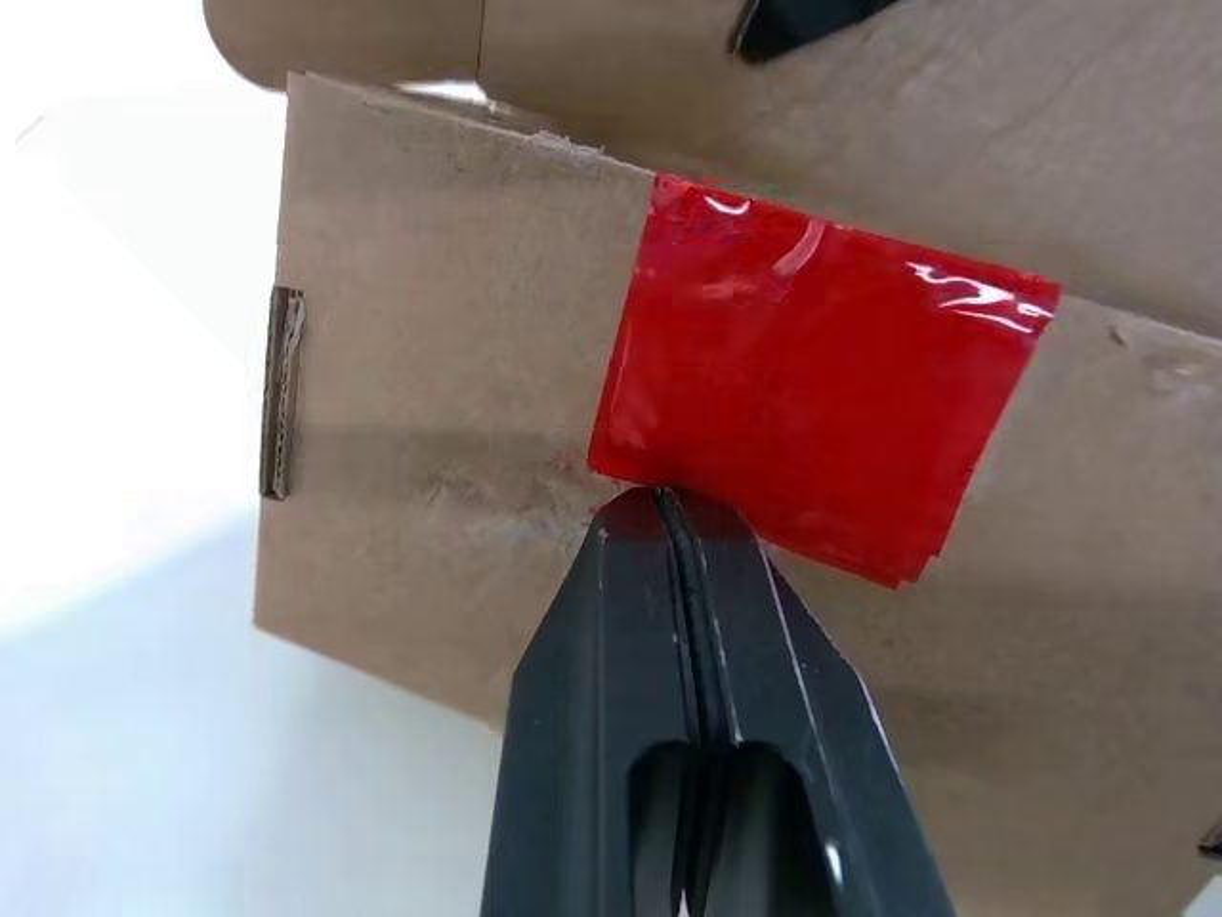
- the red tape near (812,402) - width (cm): 4.4
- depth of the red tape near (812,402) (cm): 8.8
